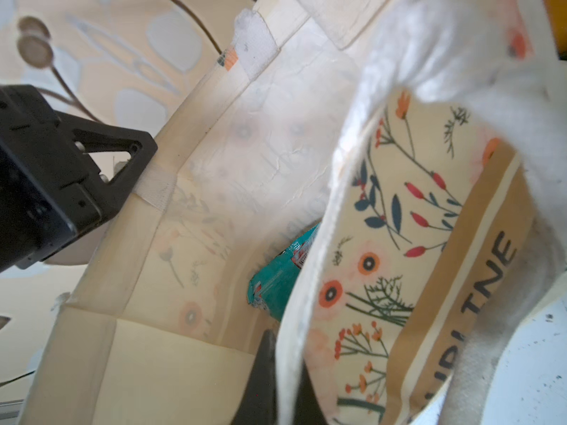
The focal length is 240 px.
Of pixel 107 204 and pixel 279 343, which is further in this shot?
pixel 107 204

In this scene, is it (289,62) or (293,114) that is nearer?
(289,62)

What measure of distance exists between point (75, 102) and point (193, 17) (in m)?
0.168

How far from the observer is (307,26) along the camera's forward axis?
0.164 metres

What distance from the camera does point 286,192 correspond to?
10.51 inches

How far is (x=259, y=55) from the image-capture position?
18.0 cm

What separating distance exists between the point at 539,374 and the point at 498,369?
2.9 cm

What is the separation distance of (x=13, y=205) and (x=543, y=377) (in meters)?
0.398

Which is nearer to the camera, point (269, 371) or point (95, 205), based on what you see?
point (269, 371)

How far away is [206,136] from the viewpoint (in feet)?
0.692

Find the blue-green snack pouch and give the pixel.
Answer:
(275, 279)

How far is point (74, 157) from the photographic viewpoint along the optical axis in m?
0.121

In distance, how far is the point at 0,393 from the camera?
37.8 centimetres

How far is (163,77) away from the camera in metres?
0.298

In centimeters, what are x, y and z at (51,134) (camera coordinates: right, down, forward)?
(-11.3, -3.6, 11.2)

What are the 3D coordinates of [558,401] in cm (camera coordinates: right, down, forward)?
(23.3, 15.0, 21.1)

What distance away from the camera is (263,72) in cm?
18.8

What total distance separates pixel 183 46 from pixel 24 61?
158 mm
